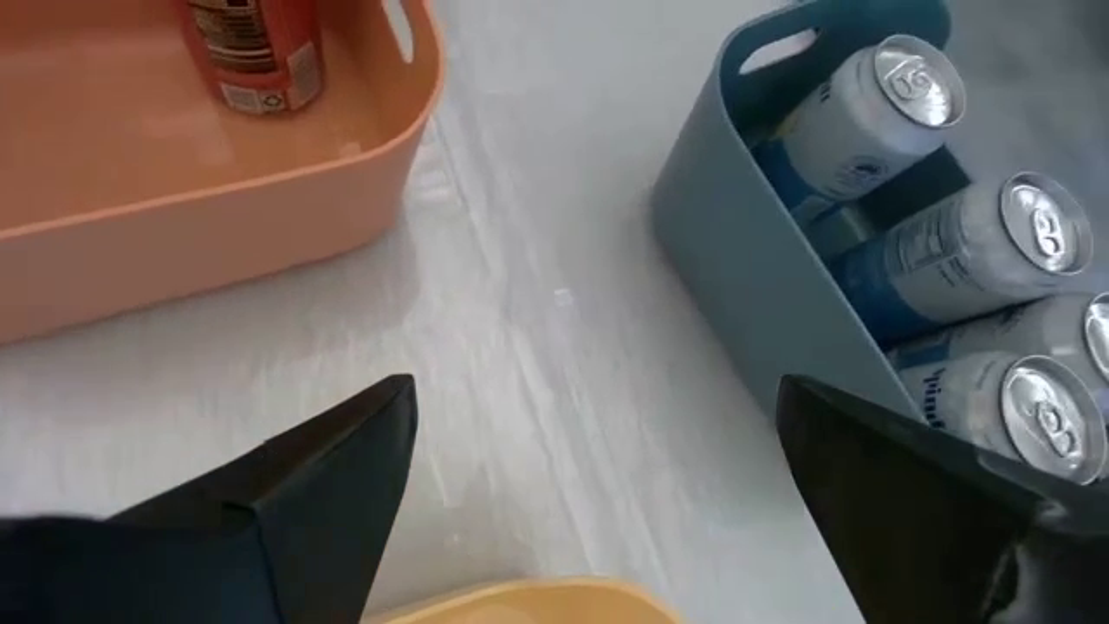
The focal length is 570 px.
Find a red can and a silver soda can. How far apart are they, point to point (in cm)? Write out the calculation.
Red can: pixel (252, 37), depth ≈ 26.2 cm
Silver soda can: pixel (863, 127), depth ≈ 28.5 cm
Offset across the image ≈ 30.1 cm
Depth offset = 28.5 - 26.2 = 2.3 cm
Total distance = √(offset across the image² + depth offset²) = √(30.1² + 2.3²) = 30.2 cm
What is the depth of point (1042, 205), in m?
0.280
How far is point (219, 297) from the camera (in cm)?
29.2
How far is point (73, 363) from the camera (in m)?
0.267
